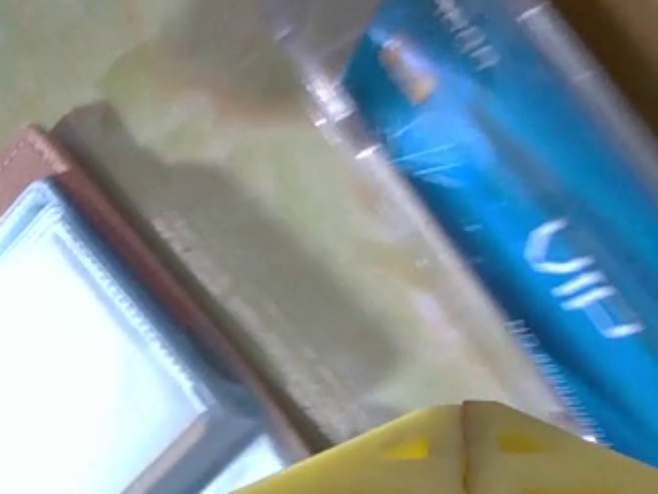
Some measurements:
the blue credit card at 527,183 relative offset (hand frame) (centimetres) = right: 1.0, then up: 1.4, then forward: 3.8
